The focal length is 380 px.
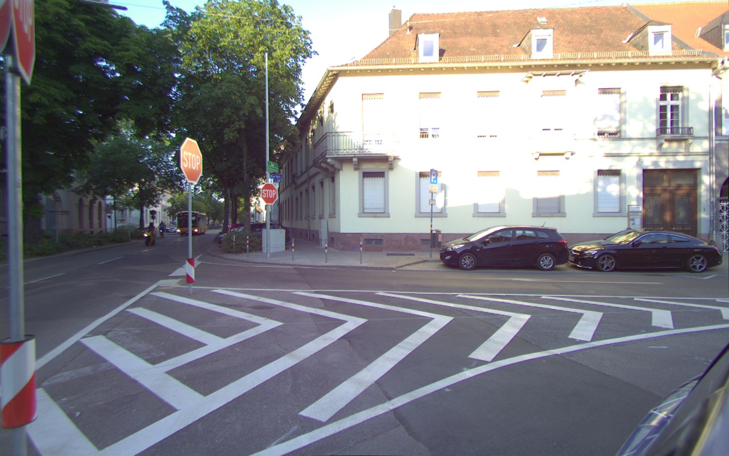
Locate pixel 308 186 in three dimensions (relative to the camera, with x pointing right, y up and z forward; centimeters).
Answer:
(-352, 247, 2594)

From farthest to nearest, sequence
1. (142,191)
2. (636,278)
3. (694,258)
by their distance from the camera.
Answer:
1. (142,191)
2. (694,258)
3. (636,278)

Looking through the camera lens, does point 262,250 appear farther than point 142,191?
No

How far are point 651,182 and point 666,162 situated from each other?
3.37 ft

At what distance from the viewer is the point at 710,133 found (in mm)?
16684

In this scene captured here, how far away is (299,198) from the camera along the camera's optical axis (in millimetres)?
30955

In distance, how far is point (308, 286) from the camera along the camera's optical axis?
29.4ft

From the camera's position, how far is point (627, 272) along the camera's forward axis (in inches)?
470

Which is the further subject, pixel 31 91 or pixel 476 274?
pixel 476 274

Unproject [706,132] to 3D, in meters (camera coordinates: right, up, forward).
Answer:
(15.36, 3.86, 16.67)

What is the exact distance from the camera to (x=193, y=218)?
159 feet

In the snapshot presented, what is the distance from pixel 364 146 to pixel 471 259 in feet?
25.6

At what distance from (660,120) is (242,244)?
881 inches

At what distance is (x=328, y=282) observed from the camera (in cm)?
958

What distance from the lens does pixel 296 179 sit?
3180 centimetres

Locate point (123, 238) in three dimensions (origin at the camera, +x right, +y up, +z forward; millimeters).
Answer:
(-18926, -1101, 30202)

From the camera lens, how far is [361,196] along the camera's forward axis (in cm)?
1791

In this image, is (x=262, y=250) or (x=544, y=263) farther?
(x=262, y=250)

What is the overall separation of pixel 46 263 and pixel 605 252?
68.4ft

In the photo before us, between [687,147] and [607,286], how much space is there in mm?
12488

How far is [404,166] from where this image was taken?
17.7 m

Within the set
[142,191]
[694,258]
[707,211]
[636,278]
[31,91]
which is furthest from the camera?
[142,191]

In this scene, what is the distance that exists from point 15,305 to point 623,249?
1618 cm
